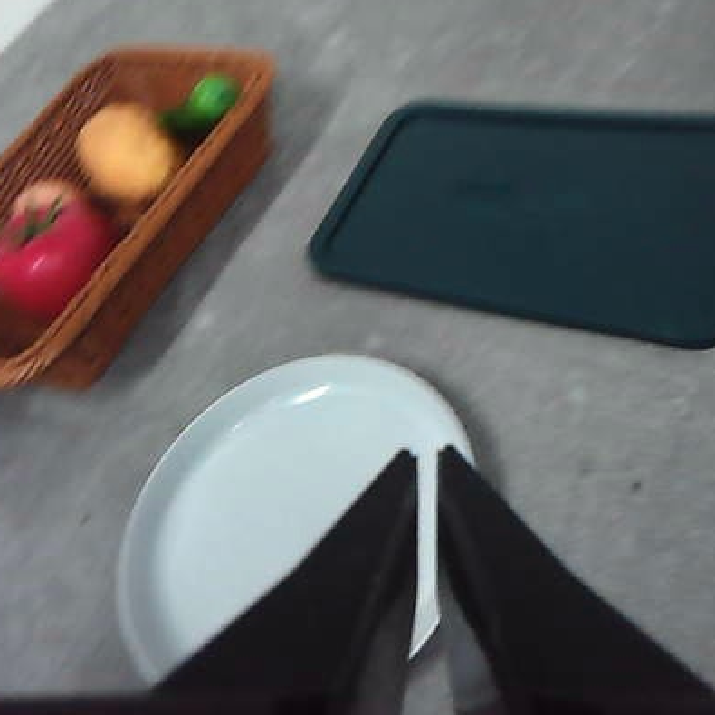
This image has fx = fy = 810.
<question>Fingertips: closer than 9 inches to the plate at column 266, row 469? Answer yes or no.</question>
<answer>No.</answer>
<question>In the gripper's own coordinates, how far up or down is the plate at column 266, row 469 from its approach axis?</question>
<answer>7.1 inches down.</answer>
